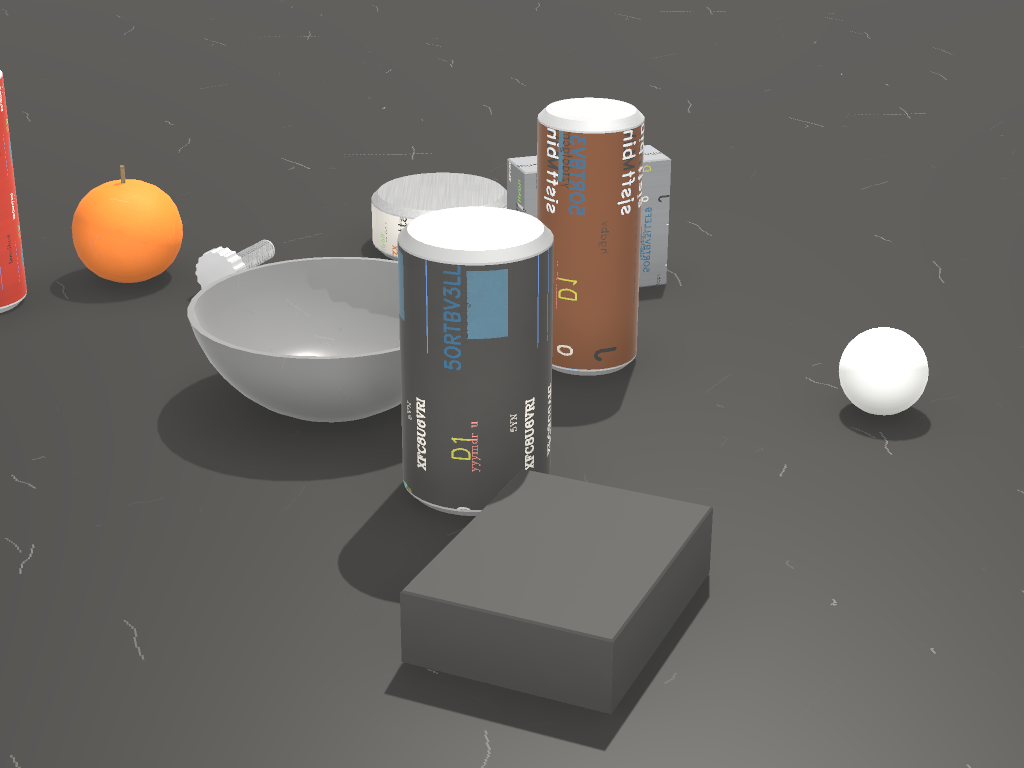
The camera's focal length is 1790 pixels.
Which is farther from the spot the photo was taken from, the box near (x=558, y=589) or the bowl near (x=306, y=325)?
The bowl
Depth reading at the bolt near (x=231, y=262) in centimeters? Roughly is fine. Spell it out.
One hundred centimetres
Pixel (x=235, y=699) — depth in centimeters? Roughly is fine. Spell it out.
Sixty-five centimetres
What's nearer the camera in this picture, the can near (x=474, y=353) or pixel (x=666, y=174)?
The can near (x=474, y=353)
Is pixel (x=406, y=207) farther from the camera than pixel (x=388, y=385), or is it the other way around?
Pixel (x=406, y=207)
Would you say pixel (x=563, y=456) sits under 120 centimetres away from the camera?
Yes
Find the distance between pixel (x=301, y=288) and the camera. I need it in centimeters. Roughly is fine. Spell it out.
Ninety-three centimetres
